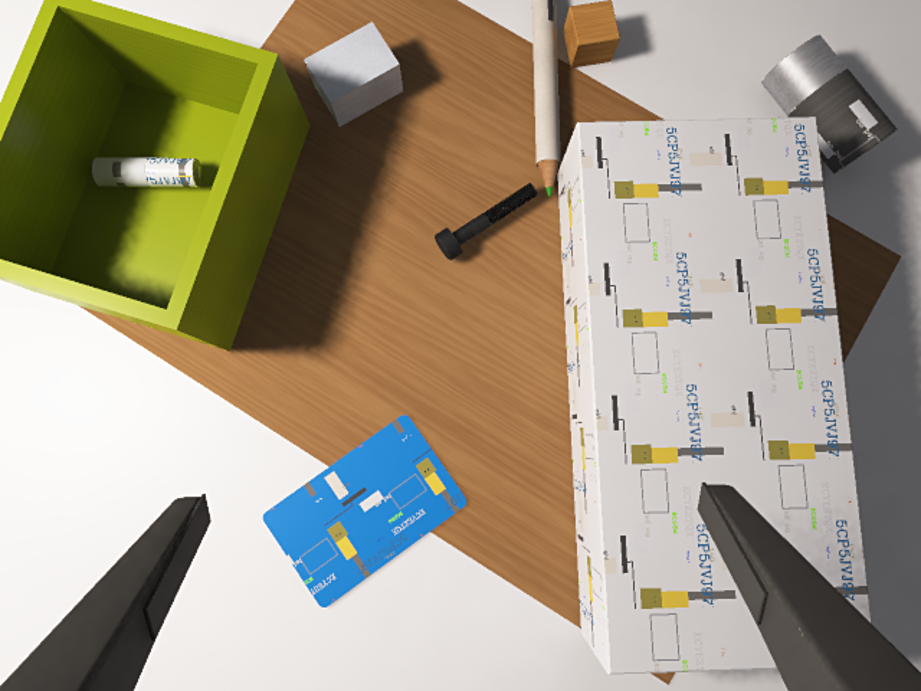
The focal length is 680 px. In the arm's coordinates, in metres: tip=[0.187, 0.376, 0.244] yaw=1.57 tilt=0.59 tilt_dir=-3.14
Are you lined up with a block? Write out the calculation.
Block: at (356, 74)
Where the gripper would land: (454, 465)
Offset right in the image: about -0.045 m
Offset up in the image: about 0.192 m
Image right, in the arm's axes = (cos(yaw), sin(yaw)) = (cos(1.57), sin(1.57)) = (0.001, 1.000)
Image up, in the arm's axes = (-sin(yaw), cos(yaw)) = (-1.000, 0.001)
Move = offset right * image right + offset up * image up = -0.045 * (0.001, 1.000) + 0.192 * (-1.000, 0.001) = (-0.192, -0.045) m
Goal = tip + move = (0.187, 0.376) + (-0.192, -0.045) = (-0.005, 0.331) m
Distance to move = sqrt((-0.192)^2 + (-0.045)^2) = 0.197 m
Lined up (within 0.02 m)? 0.197 >= 0.02, so no
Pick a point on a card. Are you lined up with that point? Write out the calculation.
Card: at (364, 510)
Where the gripper would land: (454, 465)
Offset right in the image: about -0.045 m
Offset up in the image: about -0.021 m
Image right, in the arm's axes = (cos(yaw), sin(yaw)) = (cos(1.57), sin(1.57)) = (0.001, 1.000)
Image up, in the arm's axes = (-sin(yaw), cos(yaw)) = (-1.000, 0.001)
Move = offset right * image right + offset up * image up = -0.045 * (0.001, 1.000) + (-0.021) * (-1.000, 0.001) = (0.021, -0.045) m
Goal = tip + move = (0.187, 0.376) + (0.021, -0.045) = (0.208, 0.331) m
Distance to move = sqrt(0.021^2 + (-0.045)^2) = 0.050 m
Lined up (within 0.02 m)? 0.050 >= 0.02, so no
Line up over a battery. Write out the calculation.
Battery: at (147, 172)
Where the gripper would land: (454, 465)
Offset right in the image: about -0.150 m
Offset up in the image: about 0.147 m
Image right, in the arm's axes = (cos(yaw), sin(yaw)) = (cos(1.57), sin(1.57)) = (0.001, 1.000)
Image up, in the arm's axes = (-sin(yaw), cos(yaw)) = (-1.000, 0.001)
Move = offset right * image right + offset up * image up = -0.150 * (0.001, 1.000) + 0.147 * (-1.000, 0.001) = (-0.147, -0.150) m
Goal = tip + move = (0.187, 0.376) + (-0.147, -0.150) = (0.040, 0.226) m
Distance to move = sqrt((-0.147)^2 + (-0.150)^2) = 0.210 m
Lined up to begin with (within 0.02 m)? 0.210 >= 0.02, so no
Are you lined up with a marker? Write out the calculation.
Marker: at (546, 91)
Where the gripper would land: (454, 465)
Offset right in the image: about 0.050 m
Offset up in the image: about 0.189 m
Image right, in the arm's axes = (cos(yaw), sin(yaw)) = (cos(1.57), sin(1.57)) = (0.001, 1.000)
Image up, in the arm's axes = (-sin(yaw), cos(yaw)) = (-1.000, 0.001)
Move = offset right * image right + offset up * image up = 0.050 * (0.001, 1.000) + 0.189 * (-1.000, 0.001) = (-0.189, 0.050) m
Goal = tip + move = (0.187, 0.376) + (-0.189, 0.050) = (-0.002, 0.426) m
Distance to move = sqrt((-0.189)^2 + 0.050^2) = 0.196 m
Lined up (within 0.02 m)? 0.196 >= 0.02, so no
